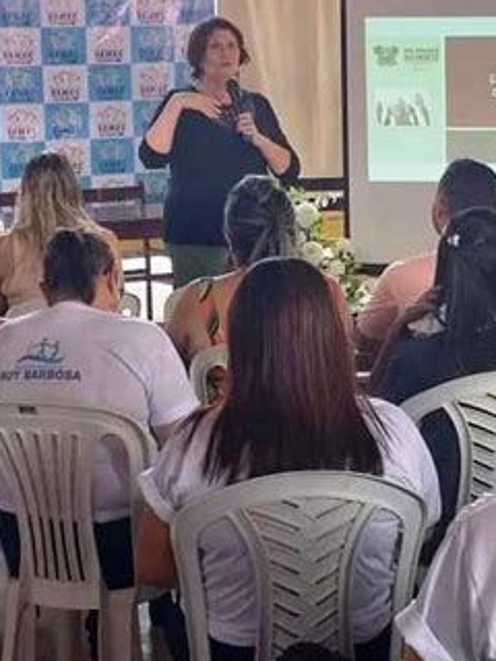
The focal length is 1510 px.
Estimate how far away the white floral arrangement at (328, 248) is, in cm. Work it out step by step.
Edge pixels: (291, 187), (358, 309)
True size ≈ 40.4 cm
Size in the image = sqrt((358 - 291)^2 + (309 - 187)^2) = 139 px
Depth = focal length * true size / size in the image = 1510 * 40.4 / 139 = 438.9 cm
